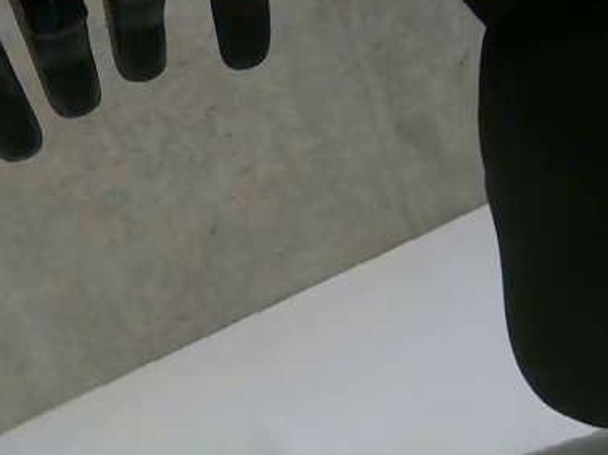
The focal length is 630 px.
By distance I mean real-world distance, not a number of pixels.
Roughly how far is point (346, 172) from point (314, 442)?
0.312 metres

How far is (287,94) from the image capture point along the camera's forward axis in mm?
645

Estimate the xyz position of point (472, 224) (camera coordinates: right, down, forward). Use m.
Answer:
(0.177, -0.002, 0.687)

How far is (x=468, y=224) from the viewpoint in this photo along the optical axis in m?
0.688

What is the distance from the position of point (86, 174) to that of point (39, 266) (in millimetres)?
103

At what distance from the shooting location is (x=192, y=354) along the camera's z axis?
632 mm

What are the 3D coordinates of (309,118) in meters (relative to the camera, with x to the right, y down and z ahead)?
(0.005, -0.109, 0.654)

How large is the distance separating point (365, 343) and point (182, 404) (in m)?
0.174

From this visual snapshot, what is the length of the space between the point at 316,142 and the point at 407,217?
132mm

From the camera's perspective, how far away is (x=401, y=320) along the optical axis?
1.859 ft

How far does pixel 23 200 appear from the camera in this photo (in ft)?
1.949

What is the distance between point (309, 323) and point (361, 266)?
10.6 cm

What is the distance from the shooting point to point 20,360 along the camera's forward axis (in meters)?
0.616

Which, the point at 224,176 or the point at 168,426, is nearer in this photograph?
the point at 168,426

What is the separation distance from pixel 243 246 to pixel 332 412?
232 millimetres

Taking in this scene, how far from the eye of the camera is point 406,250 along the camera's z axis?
68.2 centimetres

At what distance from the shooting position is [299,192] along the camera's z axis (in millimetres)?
664

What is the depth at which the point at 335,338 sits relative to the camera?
572mm

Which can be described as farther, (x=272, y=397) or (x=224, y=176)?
(x=224, y=176)

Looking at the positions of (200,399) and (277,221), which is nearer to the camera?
(200,399)

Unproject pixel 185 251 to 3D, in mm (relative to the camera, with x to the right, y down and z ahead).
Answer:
(-122, 25, 643)
